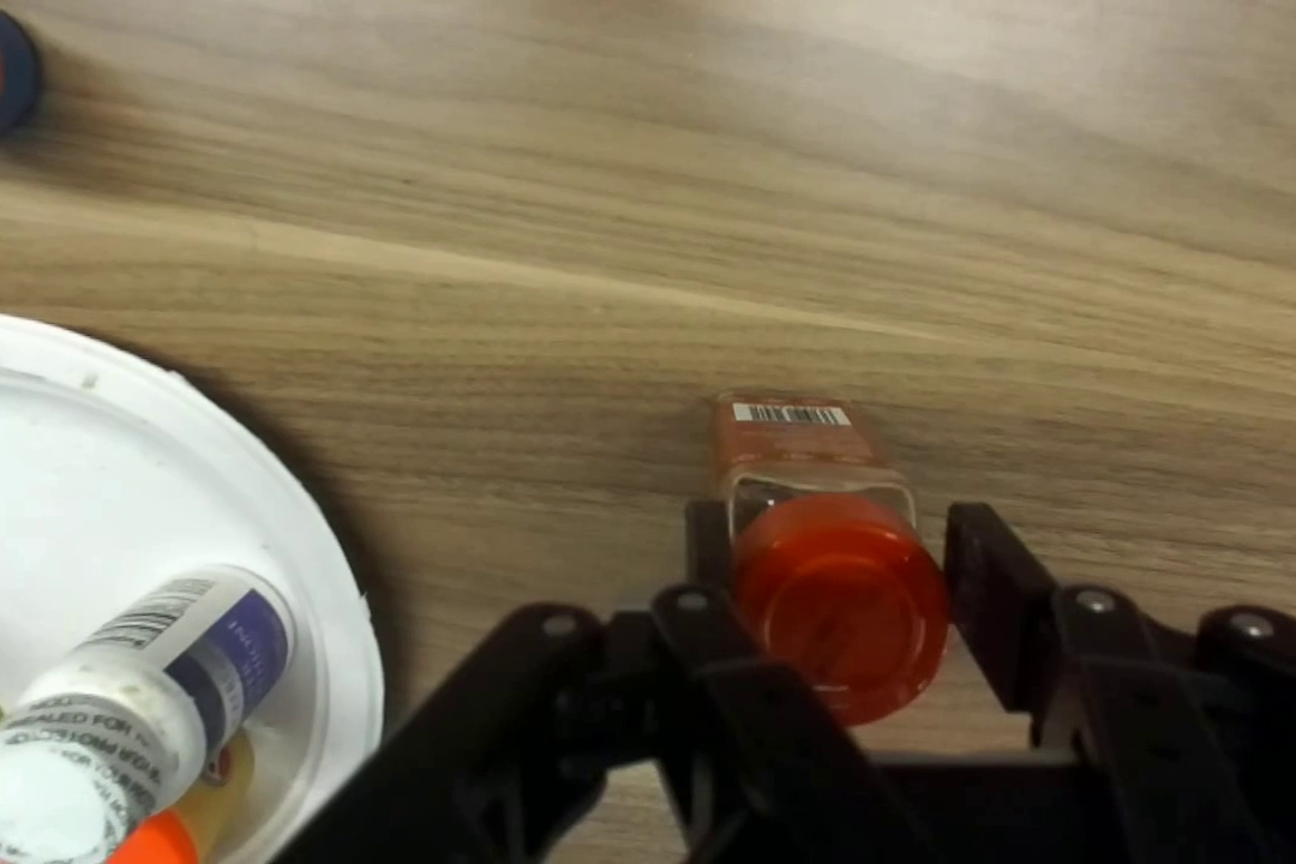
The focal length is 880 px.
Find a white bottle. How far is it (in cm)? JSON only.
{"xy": [88, 760], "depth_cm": 19.7}
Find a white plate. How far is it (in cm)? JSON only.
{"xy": [94, 484], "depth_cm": 26.4}
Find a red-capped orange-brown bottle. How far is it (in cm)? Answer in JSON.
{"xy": [840, 592], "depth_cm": 16.1}
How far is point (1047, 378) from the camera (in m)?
0.26
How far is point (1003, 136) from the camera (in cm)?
24.4
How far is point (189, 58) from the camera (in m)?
0.23
